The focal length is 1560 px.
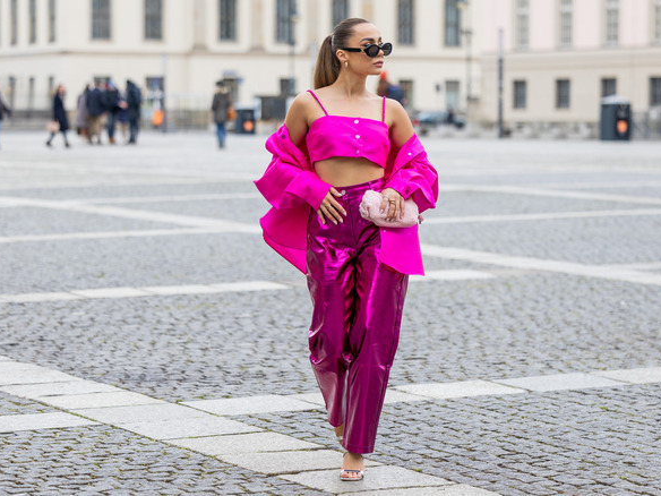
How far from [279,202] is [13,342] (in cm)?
320

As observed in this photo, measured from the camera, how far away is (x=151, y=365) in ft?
24.1

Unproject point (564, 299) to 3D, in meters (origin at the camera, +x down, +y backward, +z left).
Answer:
(0.32, -9.74, -1.46)

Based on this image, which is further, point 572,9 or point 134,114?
point 572,9

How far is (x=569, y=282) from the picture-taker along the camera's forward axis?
1055 cm

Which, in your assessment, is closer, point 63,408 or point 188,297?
point 63,408

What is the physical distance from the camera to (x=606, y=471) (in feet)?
17.2

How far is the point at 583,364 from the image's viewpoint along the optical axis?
7424 mm

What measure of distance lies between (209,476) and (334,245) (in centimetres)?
86

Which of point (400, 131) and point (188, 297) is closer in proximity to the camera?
point (400, 131)

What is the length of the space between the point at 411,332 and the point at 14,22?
7461 cm

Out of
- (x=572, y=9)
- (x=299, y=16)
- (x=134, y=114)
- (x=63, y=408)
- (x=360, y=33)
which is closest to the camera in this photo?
(x=360, y=33)

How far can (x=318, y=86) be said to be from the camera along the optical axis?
5260 mm

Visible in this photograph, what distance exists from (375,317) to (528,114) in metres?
57.1

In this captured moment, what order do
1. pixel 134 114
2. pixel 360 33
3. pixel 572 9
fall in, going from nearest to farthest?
pixel 360 33 < pixel 134 114 < pixel 572 9

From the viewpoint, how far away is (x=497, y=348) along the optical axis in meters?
7.89

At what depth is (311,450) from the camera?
18.2 ft

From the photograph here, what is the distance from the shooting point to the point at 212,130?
6425 centimetres

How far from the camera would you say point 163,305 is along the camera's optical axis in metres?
9.45

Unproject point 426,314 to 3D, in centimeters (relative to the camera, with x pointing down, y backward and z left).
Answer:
(39, -916, -56)

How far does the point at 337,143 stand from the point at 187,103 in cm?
6857

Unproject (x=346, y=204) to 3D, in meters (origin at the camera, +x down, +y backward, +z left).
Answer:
(-0.14, -5.10, -0.05)

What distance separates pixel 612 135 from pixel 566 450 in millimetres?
38474
